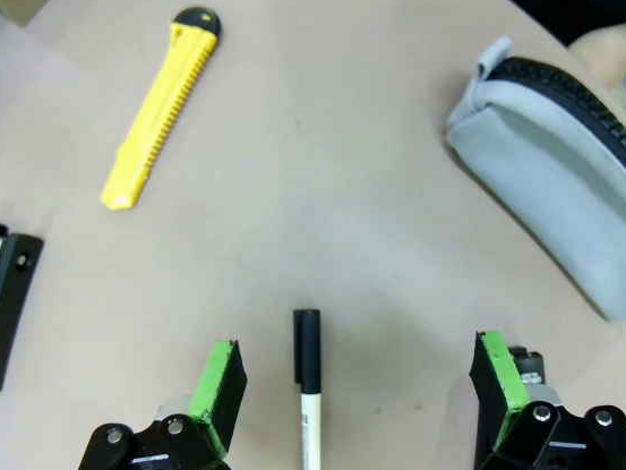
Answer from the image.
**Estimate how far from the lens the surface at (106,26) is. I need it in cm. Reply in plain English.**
Seen from the camera, the surface at (106,26) lies at a depth of 26.0 cm.

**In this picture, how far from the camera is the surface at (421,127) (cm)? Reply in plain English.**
Looking through the camera, the surface at (421,127) is about 26.5 cm away.

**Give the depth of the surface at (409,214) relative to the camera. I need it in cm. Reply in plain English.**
In this image, the depth of the surface at (409,214) is roughly 25.7 cm.

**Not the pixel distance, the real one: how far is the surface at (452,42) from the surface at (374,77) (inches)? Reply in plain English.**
A straight line from the surface at (452,42) to the surface at (374,77) would be 2.9 in long.

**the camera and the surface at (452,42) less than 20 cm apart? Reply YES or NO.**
NO

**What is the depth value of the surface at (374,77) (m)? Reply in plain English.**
Seen from the camera, the surface at (374,77) lies at a depth of 0.267 m.

